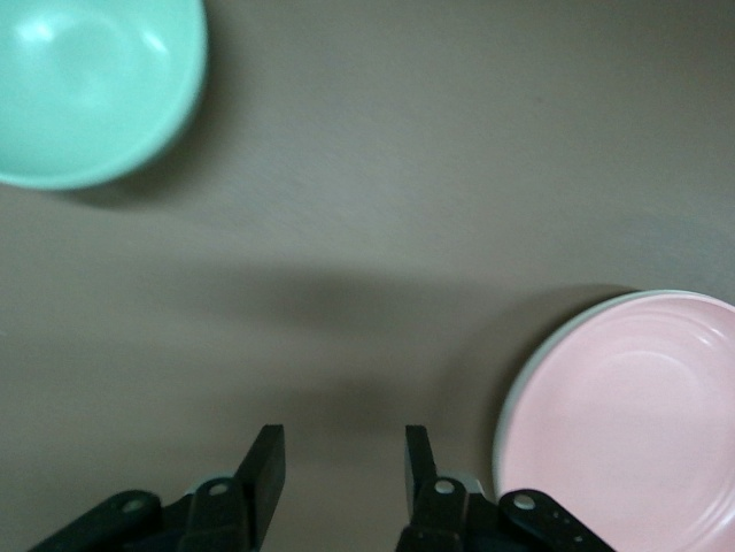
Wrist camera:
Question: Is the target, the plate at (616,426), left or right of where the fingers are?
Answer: right

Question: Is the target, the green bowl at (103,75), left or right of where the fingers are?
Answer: left

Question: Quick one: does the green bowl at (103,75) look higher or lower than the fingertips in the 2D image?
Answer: higher

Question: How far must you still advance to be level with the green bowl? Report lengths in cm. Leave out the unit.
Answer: 7.6

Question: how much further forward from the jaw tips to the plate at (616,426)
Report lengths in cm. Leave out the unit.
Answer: 11.3

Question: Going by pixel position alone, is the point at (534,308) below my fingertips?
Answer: no

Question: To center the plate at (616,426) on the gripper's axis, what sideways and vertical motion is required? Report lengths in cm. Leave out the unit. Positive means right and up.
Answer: 16.5, -4.0

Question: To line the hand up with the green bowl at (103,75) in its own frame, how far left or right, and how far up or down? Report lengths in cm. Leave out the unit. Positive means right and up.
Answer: -12.7, 16.1

